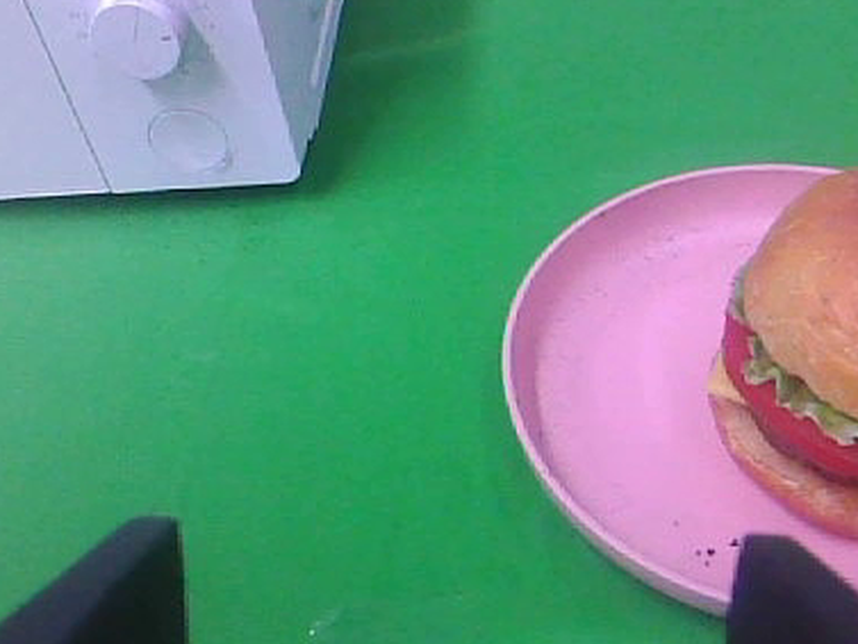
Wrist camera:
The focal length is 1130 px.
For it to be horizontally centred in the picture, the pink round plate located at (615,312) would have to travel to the left.
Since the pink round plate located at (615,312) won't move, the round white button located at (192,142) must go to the right in the image to meet it.
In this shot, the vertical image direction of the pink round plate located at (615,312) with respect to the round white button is down.
